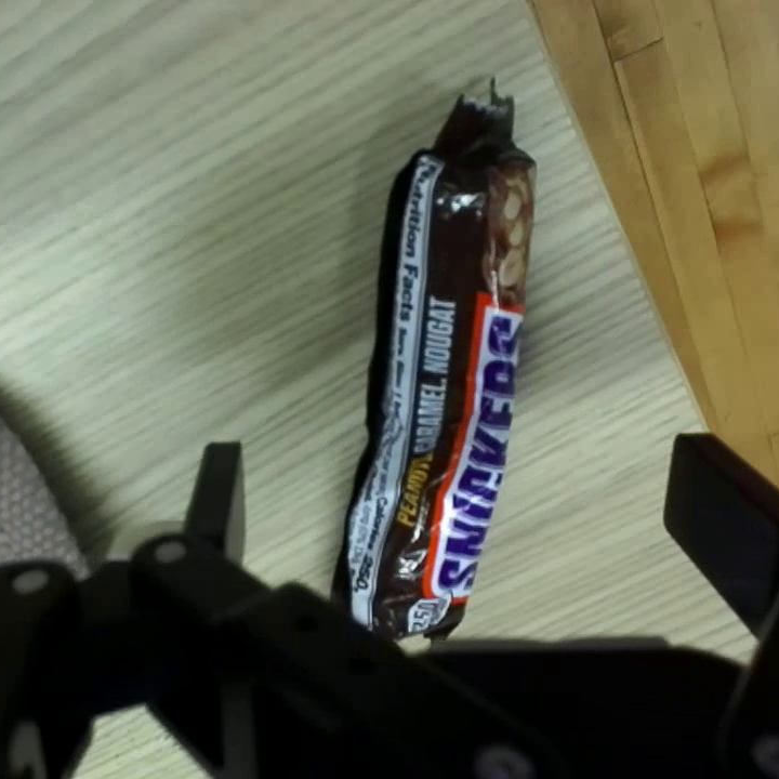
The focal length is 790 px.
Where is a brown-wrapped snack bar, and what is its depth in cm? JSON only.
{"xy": [457, 234], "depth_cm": 15.8}
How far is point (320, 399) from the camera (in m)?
0.200
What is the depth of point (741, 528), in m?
0.134
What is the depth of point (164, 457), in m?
0.205
